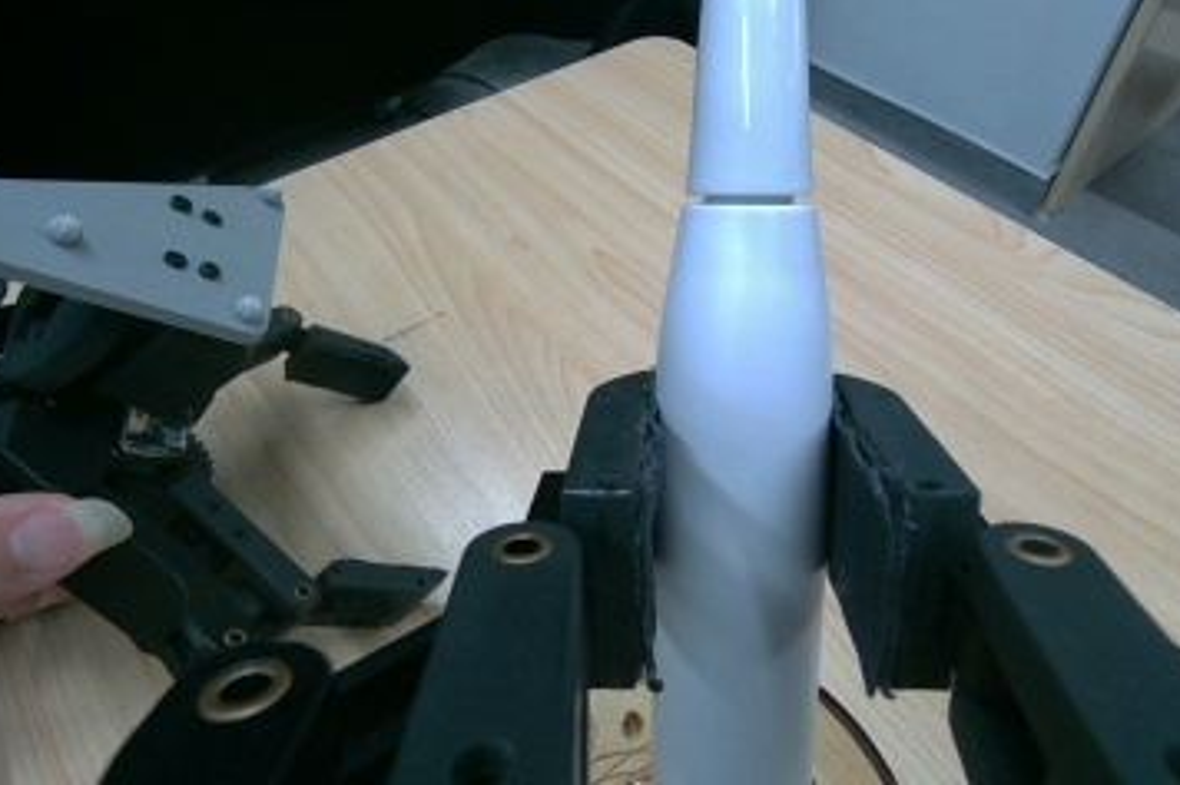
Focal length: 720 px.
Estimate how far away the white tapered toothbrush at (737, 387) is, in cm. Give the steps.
Actual span ≈ 2.2 cm
Endpoints: (657, 385), (832, 390)
Apparent span = √((832 - 657)² + (390 - 385)²) = 175 px
Depth = focal length · actual span / apparent span = 720 · 2.2 / 175 = 9.1 cm
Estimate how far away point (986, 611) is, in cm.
6.5
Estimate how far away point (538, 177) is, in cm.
39.7
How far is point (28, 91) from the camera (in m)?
1.127
